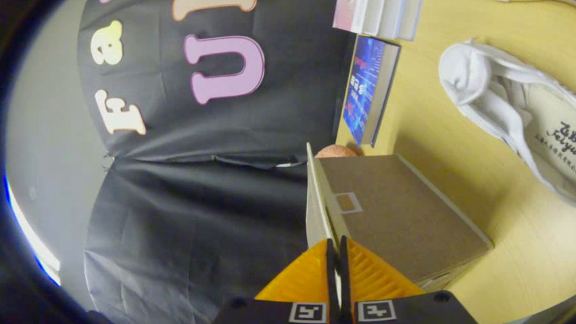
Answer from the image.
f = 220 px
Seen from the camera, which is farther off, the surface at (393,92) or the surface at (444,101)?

the surface at (393,92)

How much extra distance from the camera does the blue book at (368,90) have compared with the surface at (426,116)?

13.5 centimetres

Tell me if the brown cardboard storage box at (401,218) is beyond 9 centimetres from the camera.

yep

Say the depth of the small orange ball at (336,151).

56.9 centimetres

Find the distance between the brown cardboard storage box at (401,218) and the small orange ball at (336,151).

37.9 centimetres

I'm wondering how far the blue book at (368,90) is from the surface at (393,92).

6.2 centimetres

